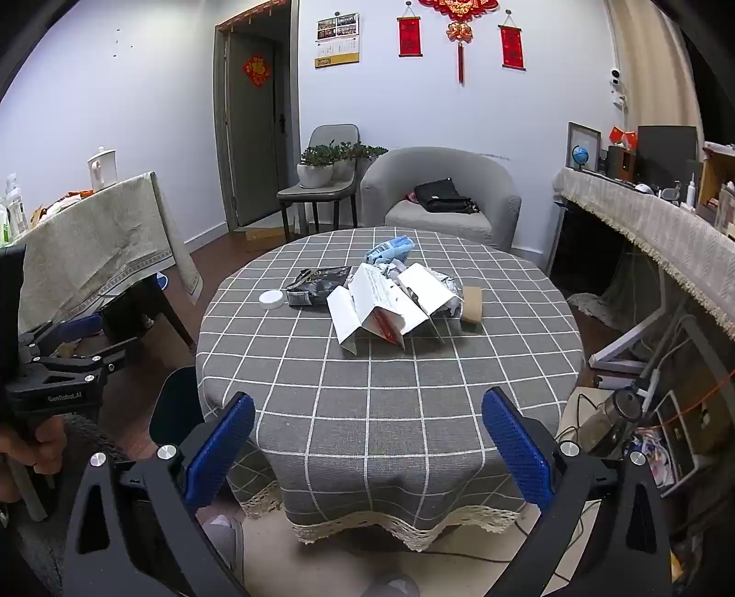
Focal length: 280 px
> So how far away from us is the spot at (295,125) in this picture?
The spot at (295,125) sits about 1.66 m away.
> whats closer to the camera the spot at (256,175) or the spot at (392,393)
The spot at (392,393) is closer.
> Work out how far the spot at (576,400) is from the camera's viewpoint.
The spot at (576,400) sits about 0.78 m away.
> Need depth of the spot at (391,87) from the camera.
It's 1.34 m away.
